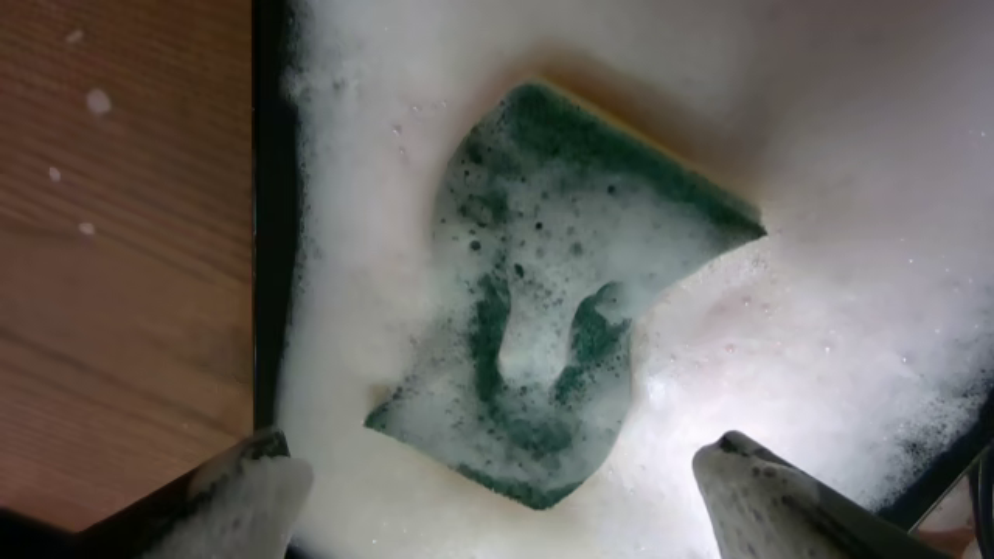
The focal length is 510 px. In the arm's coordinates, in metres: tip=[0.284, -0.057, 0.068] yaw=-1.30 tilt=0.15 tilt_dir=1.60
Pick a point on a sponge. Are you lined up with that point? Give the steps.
Sponge: pixel (561, 295)
Going straight down, the gripper lands at: (524, 325)
Offset right in the picture ≈ 0.010 m
Offset up in the picture ≈ 0.010 m
Picture right, in the arm's axes = (cos(yaw), sin(yaw)) = (cos(-1.30), sin(-1.30)) = (0.267, -0.964)
Picture up, in the arm's axes = (-sin(yaw), cos(yaw)) = (0.964, 0.267)
Move = offset right * picture right + offset up * picture up = 0.010 * (0.267, -0.964) + 0.010 * (0.964, 0.267) = (0.012, -0.007) m
New position = tip + move = (0.284, -0.057) + (0.012, -0.007) = (0.296, -0.064) m
Distance to move = sqrt(0.012^2 + (-0.007)^2) = 0.014 m
Lined up (within 0.02 m)? 0.014 < 0.02, so yes
